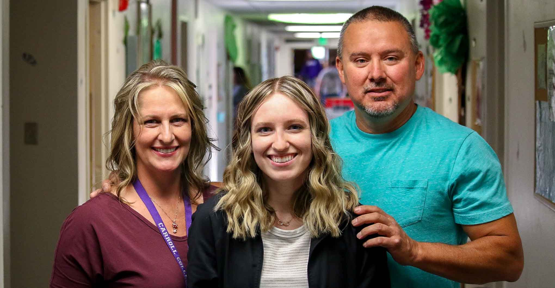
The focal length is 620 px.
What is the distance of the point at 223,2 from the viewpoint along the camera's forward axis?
28.6ft

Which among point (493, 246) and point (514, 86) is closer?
point (493, 246)

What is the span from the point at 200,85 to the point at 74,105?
4.41 meters

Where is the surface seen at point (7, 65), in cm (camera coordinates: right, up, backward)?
(-94, 27, -214)

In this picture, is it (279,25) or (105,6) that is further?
(279,25)

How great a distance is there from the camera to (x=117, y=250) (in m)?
1.71

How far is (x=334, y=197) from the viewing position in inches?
65.1

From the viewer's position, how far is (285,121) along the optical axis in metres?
1.59

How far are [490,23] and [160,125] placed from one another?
1.88 meters

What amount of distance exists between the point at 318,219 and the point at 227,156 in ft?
2.50

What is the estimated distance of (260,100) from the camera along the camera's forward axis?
1.61m

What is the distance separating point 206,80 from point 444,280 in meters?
6.88

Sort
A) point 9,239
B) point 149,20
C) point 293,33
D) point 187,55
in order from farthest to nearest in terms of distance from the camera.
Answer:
point 293,33, point 187,55, point 149,20, point 9,239

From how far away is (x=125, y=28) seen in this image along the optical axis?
4855 mm

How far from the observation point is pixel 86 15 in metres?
3.65

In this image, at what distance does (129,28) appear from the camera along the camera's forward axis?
494 centimetres

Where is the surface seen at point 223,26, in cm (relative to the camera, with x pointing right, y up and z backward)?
(-84, 183, -962)

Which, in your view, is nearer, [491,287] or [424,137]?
[424,137]

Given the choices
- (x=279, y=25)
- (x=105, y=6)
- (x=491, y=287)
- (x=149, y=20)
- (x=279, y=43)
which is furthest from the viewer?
(x=279, y=43)

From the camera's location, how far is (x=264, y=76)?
15031 millimetres

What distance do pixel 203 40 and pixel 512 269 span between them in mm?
6901

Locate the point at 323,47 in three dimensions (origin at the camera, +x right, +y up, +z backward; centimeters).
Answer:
(124, 262, -1678)

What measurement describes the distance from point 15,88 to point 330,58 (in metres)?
16.2
